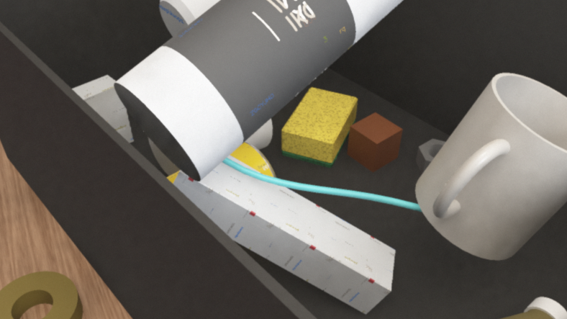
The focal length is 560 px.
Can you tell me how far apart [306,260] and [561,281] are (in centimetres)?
22.9

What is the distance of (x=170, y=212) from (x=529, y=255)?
0.373 meters

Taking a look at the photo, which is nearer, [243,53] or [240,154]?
[243,53]

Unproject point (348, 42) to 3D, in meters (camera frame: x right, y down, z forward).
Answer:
(0.048, -0.086, 0.416)

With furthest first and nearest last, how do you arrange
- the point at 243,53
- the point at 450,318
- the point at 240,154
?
1. the point at 240,154
2. the point at 450,318
3. the point at 243,53

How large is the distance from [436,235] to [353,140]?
0.439 feet

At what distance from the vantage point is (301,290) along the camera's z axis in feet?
1.583

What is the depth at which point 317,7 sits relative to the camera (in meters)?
0.384

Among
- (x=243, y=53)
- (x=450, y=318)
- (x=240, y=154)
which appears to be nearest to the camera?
(x=243, y=53)

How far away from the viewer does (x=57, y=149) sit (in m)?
0.403

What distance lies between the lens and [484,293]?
0.482 meters

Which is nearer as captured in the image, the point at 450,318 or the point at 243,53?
the point at 243,53

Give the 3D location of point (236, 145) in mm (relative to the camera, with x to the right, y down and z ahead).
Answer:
(-33, -9, 388)

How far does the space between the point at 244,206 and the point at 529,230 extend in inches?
8.03

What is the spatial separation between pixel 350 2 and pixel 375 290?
0.717ft

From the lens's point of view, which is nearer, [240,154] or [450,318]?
[450,318]

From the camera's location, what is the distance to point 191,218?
0.252m

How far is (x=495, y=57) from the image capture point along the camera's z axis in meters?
0.557

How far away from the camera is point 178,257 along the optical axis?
0.961 ft

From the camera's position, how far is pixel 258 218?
428 millimetres

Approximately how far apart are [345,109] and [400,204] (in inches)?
7.96

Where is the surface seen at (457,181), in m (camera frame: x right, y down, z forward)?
(0.109, 0.014, 0.356)

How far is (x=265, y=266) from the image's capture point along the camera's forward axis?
1.647ft
